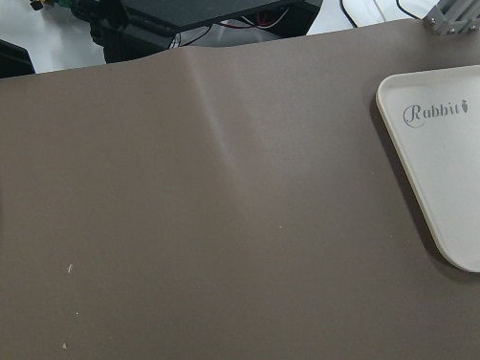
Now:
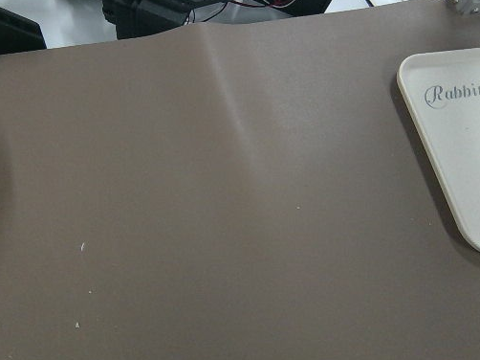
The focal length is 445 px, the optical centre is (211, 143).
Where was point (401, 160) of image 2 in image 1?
[380, 178]
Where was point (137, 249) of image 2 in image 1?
[123, 270]
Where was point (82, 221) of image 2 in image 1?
[69, 244]
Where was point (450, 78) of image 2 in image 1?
[428, 97]
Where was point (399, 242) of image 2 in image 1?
[378, 259]
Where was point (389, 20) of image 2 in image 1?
[369, 41]
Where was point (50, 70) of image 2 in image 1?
[38, 94]
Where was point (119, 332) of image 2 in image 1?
[105, 353]
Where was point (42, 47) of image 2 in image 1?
[30, 72]
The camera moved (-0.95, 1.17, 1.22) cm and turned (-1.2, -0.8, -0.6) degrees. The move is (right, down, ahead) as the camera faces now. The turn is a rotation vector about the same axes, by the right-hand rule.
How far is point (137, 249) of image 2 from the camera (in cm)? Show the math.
In image 1: (123, 270)
Lens distortion: small
Without the rotation = (123, 270) rotated by (1.2, 0.8, 0.6) degrees = (129, 259)
Parallax in y = 259 − 249 = 10 px
Pixels from centre = 259 − 143 = 116 px
Depth = (focal length × move down − pixels from centre × move ahead) ÷ parallax = (445 × 1.17 − 116 × 1.22) ÷ 10 = (520.65 − 141.52) ÷ 10 = 379.13 ÷ 10 = 37.9 cm
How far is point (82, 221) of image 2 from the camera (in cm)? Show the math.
In image 1: (69, 244)
Lens distortion: small
Without the rotation = (69, 244) rotated by (1.2, 0.8, 0.6) degrees = (75, 232)
Parallax in y = 232 − 221 = 11 px
Pixels from centre = 232 − 143 = 89 px
Depth = (focal length × move down − pixels from centre × move ahead) ÷ parallax = (445 × 1.17 − 89 × 1.22) ÷ 11 = (520.65 − 108.58) ÷ 11 = 412.07 ÷ 11 = 37.5 cm
